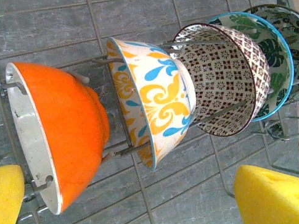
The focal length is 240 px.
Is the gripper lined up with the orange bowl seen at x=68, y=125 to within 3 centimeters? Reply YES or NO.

NO

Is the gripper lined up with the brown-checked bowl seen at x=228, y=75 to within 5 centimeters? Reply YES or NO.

NO

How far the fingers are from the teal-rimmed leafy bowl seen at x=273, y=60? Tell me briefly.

approx 21.3 centimeters

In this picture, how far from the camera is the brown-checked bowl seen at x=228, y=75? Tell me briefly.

It's about 27.7 centimeters away.

